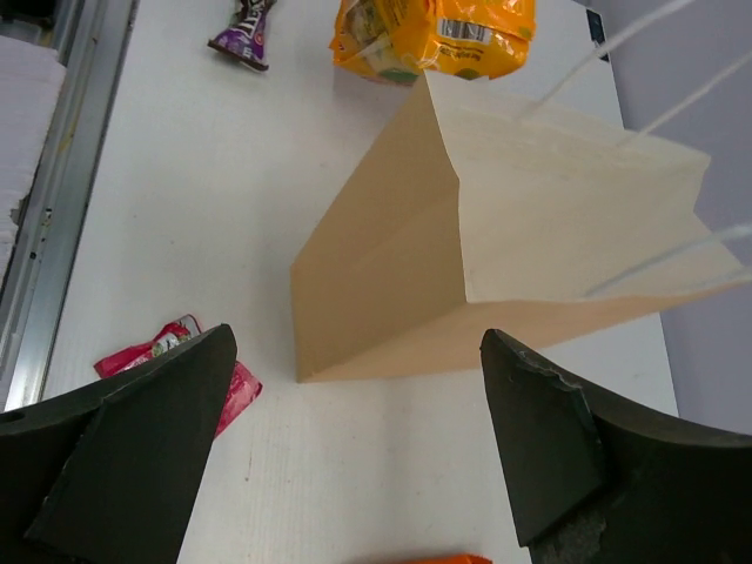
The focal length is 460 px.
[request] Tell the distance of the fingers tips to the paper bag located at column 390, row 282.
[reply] 9.8 cm
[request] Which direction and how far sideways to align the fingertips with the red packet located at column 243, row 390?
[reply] Left by 10.7 cm
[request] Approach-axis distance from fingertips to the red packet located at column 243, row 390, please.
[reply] 9.8 cm
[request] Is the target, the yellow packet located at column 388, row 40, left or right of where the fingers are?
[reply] Right
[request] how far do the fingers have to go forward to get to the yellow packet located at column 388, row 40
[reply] 34.8 cm
